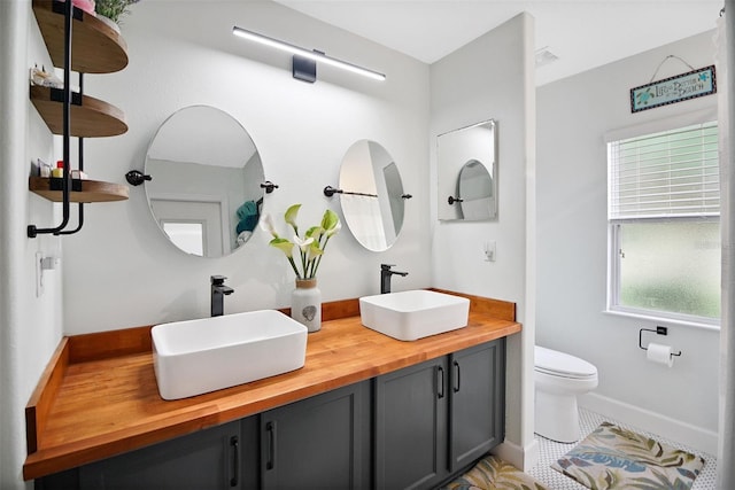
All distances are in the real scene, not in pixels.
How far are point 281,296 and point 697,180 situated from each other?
2.67m

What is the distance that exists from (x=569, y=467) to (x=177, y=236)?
7.94 feet

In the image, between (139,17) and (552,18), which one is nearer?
(139,17)

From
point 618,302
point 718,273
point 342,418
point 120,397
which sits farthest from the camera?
point 618,302

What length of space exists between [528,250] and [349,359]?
1.19 meters

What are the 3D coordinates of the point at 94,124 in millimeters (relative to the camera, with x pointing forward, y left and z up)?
(1074, 831, 368)

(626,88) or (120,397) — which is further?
(626,88)

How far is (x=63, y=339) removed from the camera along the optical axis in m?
1.32

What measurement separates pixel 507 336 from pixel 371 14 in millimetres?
1960

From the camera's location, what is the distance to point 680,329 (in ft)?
7.43

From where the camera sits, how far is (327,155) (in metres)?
2.03

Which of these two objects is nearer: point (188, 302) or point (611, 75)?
point (188, 302)

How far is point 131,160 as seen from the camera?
148cm

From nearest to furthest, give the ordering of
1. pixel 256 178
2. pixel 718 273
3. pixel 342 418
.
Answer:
1. pixel 342 418
2. pixel 256 178
3. pixel 718 273

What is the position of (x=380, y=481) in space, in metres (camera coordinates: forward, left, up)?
(1.47, -0.06, -0.99)

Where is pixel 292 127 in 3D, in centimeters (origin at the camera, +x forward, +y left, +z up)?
(189, 40, 63)

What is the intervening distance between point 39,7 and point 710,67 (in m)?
3.18

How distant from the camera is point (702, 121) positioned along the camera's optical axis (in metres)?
2.17

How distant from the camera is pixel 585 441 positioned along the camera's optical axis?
226 cm

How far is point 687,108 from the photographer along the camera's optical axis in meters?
2.22

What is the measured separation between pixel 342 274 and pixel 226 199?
77 centimetres

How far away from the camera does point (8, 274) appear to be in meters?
0.74

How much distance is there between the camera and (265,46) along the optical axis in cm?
180
